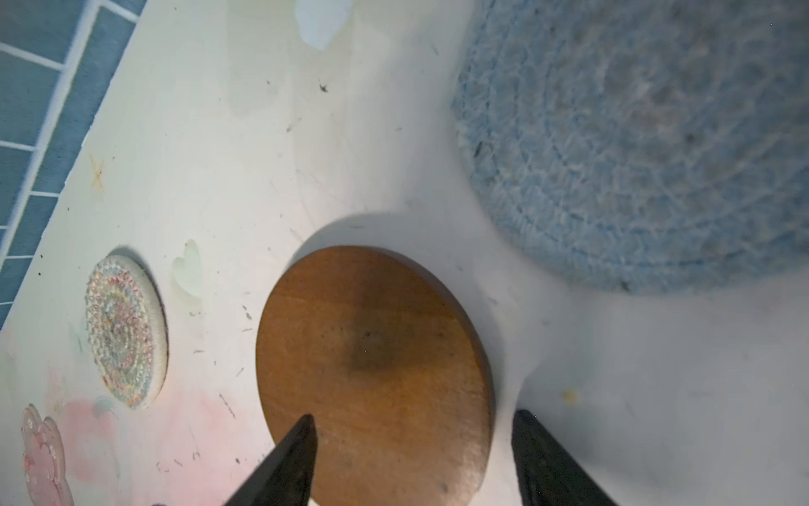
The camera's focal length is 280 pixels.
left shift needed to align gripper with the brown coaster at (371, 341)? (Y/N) Y.
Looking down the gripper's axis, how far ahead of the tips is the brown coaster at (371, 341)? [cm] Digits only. 2.1
